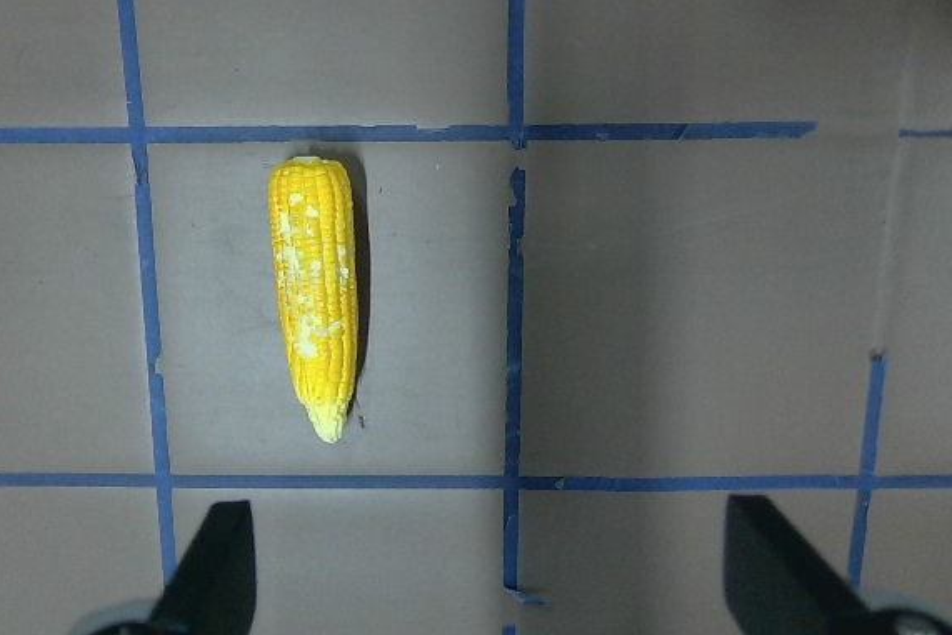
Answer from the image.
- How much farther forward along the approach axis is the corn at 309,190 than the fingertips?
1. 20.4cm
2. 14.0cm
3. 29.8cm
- 3.
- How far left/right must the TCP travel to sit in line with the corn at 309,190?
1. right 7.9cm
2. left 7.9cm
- 2.
